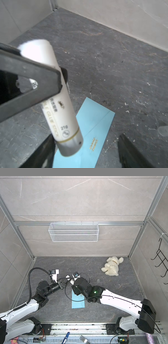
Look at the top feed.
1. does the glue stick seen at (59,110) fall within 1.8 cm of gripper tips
no
